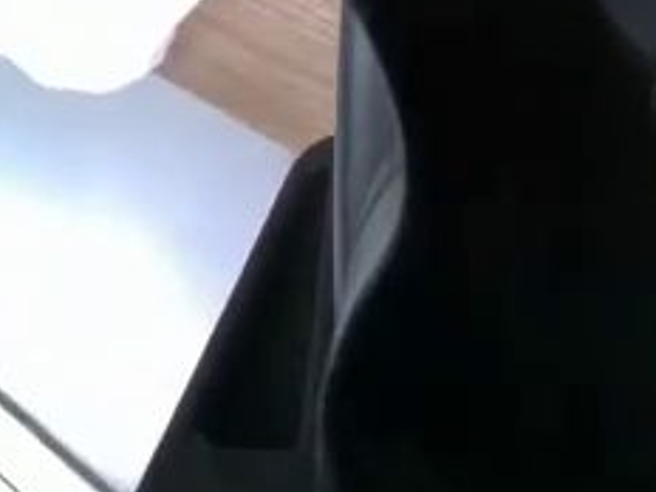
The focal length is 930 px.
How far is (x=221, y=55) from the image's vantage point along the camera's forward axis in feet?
1.156

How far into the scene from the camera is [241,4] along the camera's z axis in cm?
34.0

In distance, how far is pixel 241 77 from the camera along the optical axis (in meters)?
0.350

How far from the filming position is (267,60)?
34.0 cm
